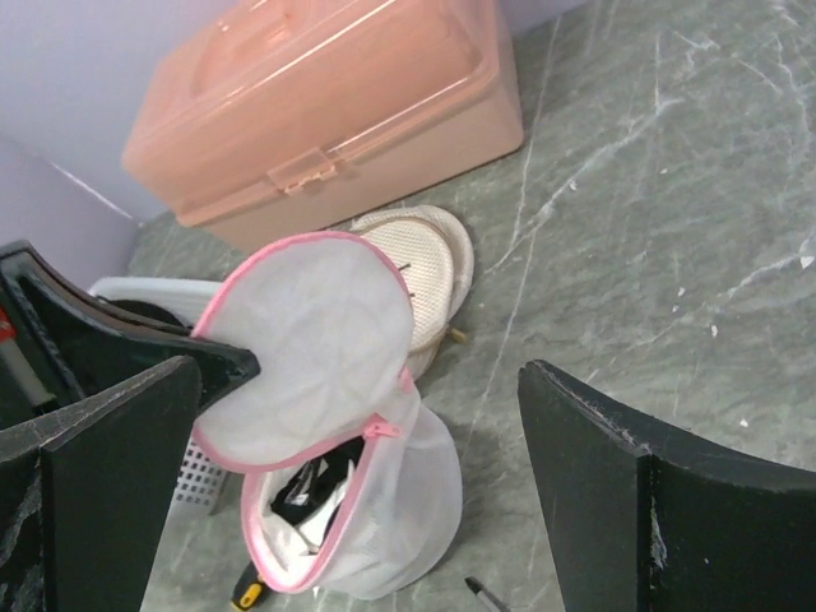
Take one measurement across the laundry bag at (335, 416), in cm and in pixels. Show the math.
Physical span ≈ 13.7 cm
Endpoints: (208, 455), (417, 392)
Span in pixels = √((417 − 208)² + (455 − 392)²) = 218 px
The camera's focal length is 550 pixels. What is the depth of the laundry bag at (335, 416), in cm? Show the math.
Depth = focal length × physical span ÷ span in pixels = 550 × 13.7 ÷ 218 = 34.6 cm
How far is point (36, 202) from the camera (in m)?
0.893
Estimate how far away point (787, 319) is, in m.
0.365
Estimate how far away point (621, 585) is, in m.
0.087
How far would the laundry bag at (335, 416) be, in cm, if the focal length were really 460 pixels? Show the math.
Depth = focal length × physical span ÷ span in pixels = 460 × 13.7 ÷ 218 = 28.9 cm
